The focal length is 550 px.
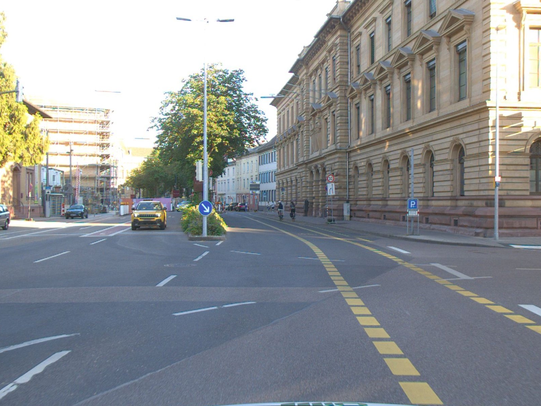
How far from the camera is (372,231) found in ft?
99.5

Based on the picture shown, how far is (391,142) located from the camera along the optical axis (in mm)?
36226

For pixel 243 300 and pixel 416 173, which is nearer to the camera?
pixel 243 300

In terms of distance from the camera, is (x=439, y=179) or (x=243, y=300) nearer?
(x=243, y=300)

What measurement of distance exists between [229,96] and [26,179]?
28779 mm

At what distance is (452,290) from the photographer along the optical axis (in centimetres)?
970

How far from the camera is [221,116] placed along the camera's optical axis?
34.0 metres

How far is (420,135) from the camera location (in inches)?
1240

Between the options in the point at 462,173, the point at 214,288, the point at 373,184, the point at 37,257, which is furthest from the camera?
the point at 373,184

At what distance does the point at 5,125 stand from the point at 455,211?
102 feet

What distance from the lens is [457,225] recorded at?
2691 cm

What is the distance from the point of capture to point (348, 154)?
151ft

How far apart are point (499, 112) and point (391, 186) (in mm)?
12685

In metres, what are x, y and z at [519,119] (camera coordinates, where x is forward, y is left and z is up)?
(24.12, -11.22, 3.60)

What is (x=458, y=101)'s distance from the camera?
27714 millimetres

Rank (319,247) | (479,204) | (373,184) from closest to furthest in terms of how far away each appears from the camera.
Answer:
(319,247) < (479,204) < (373,184)

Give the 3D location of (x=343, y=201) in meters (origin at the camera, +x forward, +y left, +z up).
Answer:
(45.86, -6.13, 0.09)

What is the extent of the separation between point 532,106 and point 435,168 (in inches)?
259

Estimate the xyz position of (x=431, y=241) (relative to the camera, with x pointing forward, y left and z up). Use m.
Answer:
(23.70, -7.08, -1.62)

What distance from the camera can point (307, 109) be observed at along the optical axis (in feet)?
196

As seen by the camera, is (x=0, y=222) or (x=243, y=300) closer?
(x=243, y=300)

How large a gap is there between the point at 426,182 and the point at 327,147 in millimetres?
22367

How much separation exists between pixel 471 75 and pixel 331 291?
65.2 ft
